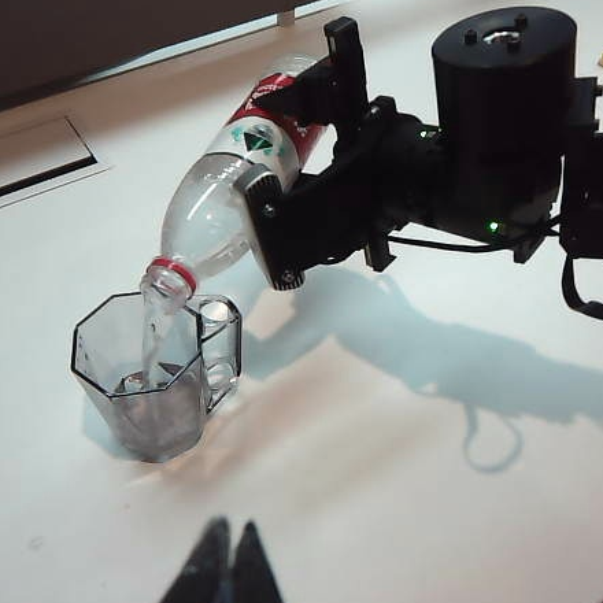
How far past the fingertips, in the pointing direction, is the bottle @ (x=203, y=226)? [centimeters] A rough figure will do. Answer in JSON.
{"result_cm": 28}
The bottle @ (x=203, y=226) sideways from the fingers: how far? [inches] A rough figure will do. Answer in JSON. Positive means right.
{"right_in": -2}
